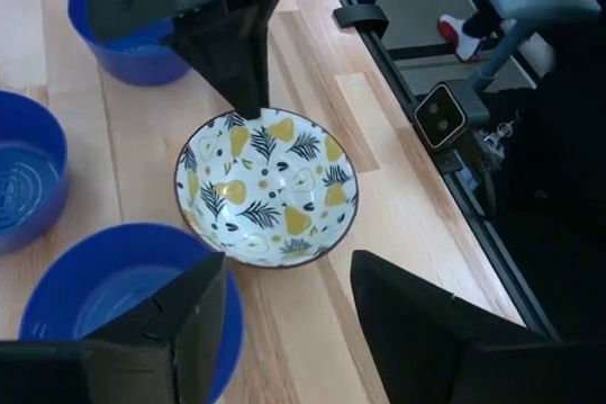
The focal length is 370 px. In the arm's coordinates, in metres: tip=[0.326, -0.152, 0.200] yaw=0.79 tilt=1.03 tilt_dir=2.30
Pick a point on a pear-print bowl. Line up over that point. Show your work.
Pear-print bowl: pixel (264, 178)
Spot straight below the gripper: (253, 389)
Error right in the picture ≈ 0.003 m
Error up in the picture ≈ 0.139 m
Picture right, in the arm's axes = (cos(yaw), sin(yaw)) = (cos(0.79), sin(0.79)) = (0.704, 0.710)
Picture up, in the arm's axes = (-sin(yaw), cos(yaw)) = (-0.710, 0.704)
Move = error right * picture right + error up * picture up = 0.003 * (0.704, 0.710) + 0.139 * (-0.710, 0.704) = (-0.097, 0.100) m
New position = tip + move = (0.326, -0.152) + (-0.097, 0.100) = (0.229, -0.052) m
Length of the move = sqrt((-0.097)^2 + 0.100^2) = 0.139 m
Lined up before the move (within 0.02 m)? 0.139 >= 0.02, so no
